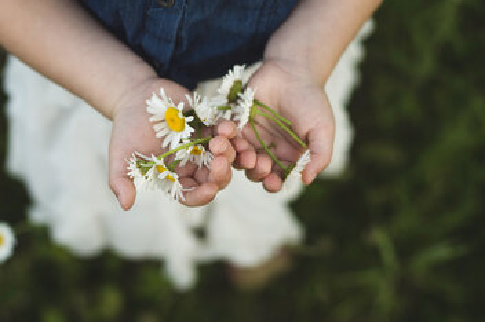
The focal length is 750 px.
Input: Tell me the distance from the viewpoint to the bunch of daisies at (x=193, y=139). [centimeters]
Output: 46.3 centimeters
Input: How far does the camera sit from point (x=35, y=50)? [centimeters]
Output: 51.5 centimeters
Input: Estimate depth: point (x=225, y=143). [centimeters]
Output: 43.1 centimeters
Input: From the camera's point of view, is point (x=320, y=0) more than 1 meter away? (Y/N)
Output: N
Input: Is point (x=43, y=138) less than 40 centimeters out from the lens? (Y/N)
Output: N
